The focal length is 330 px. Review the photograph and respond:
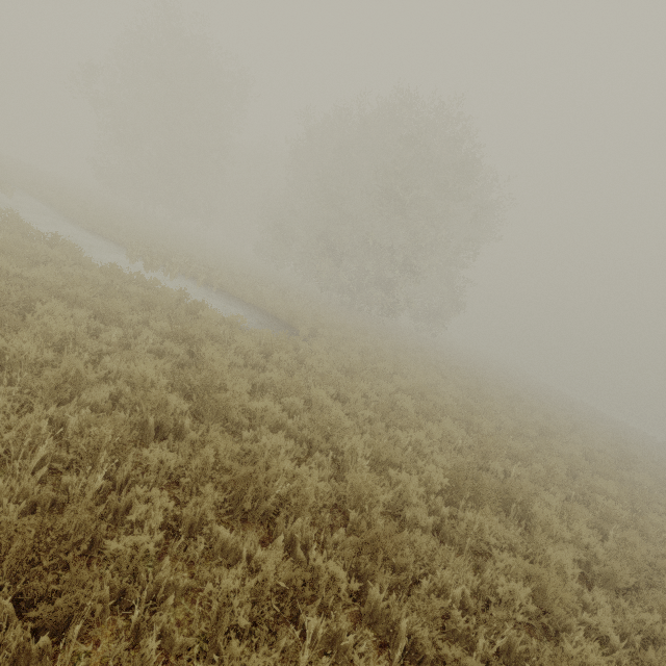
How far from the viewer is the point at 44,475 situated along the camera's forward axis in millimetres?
3301

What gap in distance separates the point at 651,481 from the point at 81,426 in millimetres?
18683

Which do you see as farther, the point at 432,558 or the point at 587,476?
the point at 587,476

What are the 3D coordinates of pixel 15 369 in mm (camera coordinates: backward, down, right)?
(-4367, 484, -4169)

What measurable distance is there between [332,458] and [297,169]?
3009cm

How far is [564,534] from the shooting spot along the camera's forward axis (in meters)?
5.61

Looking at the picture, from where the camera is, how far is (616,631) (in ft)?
14.0

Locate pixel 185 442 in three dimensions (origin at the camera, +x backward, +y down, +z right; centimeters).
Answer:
(-441, 145, -195)

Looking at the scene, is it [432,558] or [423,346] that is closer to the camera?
[432,558]

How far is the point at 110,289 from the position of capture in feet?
26.5

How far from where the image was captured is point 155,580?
271 cm

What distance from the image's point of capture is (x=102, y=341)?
5973mm

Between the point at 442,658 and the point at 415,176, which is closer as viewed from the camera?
the point at 442,658

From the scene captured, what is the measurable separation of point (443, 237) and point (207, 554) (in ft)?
86.0

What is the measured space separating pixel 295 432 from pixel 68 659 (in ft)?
12.5

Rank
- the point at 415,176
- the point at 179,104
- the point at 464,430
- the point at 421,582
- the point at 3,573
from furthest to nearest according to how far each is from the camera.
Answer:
the point at 179,104, the point at 415,176, the point at 464,430, the point at 421,582, the point at 3,573

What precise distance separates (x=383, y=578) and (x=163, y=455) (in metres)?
2.65

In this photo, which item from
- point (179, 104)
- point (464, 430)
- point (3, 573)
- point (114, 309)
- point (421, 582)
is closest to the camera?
point (3, 573)

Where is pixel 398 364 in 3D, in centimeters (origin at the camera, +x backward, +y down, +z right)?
(-1353, 129, 264)

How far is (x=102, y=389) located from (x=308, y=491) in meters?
3.02

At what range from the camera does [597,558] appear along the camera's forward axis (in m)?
5.56

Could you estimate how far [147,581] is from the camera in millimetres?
2861
